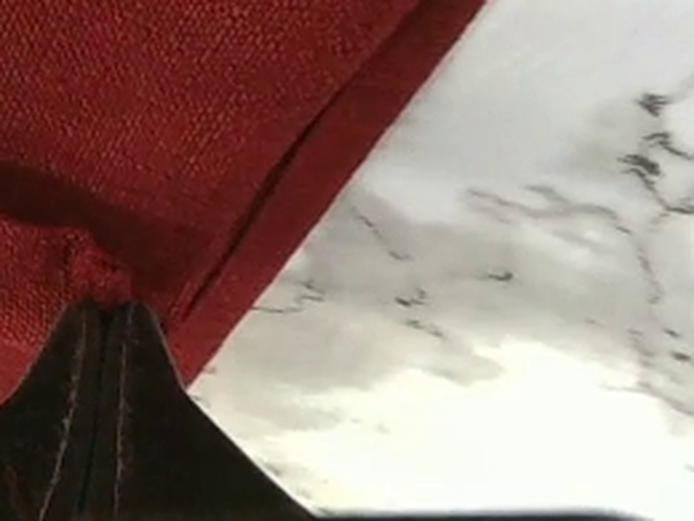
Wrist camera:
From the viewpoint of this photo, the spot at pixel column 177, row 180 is 15.2 centimetres away.
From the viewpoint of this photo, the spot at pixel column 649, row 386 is 18.2 centimetres away.
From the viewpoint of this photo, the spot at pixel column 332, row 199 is 15.5 centimetres away.
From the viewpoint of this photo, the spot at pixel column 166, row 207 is 15.6 centimetres away.
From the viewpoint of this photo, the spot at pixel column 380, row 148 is 15.0 centimetres away.
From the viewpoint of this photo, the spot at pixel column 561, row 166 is 15.2 centimetres away.
